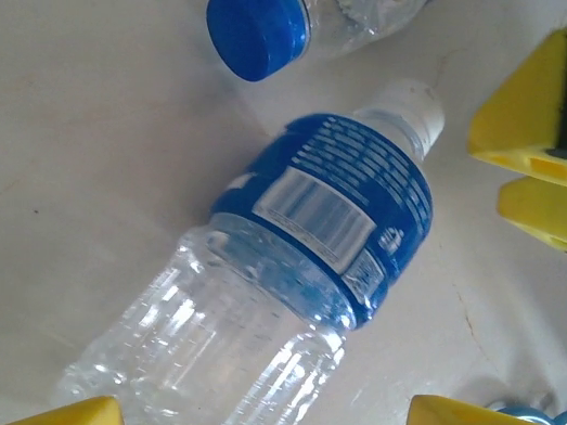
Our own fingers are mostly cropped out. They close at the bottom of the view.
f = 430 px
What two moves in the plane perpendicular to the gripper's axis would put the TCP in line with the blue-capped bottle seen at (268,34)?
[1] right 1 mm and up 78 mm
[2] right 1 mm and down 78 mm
[1] right 1 mm and up 78 mm
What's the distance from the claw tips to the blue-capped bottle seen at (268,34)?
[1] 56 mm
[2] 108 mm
[2] 108 mm
